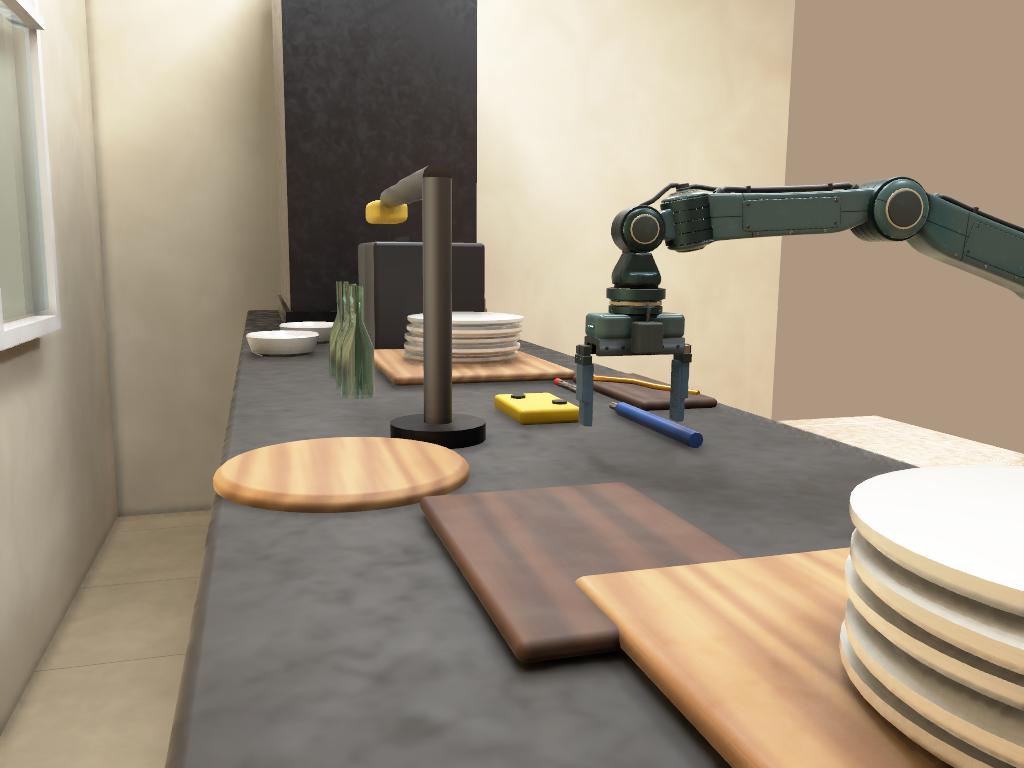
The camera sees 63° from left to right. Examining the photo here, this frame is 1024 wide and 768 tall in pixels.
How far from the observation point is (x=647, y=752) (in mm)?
386

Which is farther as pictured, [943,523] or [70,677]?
[70,677]

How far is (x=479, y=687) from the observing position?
443 mm

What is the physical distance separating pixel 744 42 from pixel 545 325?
1.728 metres

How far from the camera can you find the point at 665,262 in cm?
418.9

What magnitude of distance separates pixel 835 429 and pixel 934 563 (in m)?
5.675

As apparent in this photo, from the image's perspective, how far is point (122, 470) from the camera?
11.785 feet

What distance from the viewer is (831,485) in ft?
2.784

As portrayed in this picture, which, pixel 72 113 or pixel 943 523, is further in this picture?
pixel 72 113

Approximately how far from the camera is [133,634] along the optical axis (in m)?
2.496

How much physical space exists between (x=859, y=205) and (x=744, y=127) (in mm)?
3478

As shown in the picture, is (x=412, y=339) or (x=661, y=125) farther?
(x=661, y=125)

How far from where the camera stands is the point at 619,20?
3.938 m

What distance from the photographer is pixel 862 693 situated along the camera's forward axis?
38.2cm

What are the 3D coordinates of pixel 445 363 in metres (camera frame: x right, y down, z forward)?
(-0.082, -0.025, 1.021)

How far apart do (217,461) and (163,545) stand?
527mm

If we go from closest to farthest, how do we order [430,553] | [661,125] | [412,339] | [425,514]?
1. [430,553]
2. [425,514]
3. [412,339]
4. [661,125]

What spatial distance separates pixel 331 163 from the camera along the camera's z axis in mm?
2492

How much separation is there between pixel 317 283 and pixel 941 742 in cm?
236.8

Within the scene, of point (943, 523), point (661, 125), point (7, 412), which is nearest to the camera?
point (943, 523)

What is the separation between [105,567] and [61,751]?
1220 mm

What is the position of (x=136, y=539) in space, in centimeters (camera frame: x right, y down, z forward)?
(-150.1, 62.2, 332.9)

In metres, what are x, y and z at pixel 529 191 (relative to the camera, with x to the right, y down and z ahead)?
(0.083, -0.909, 3.933)
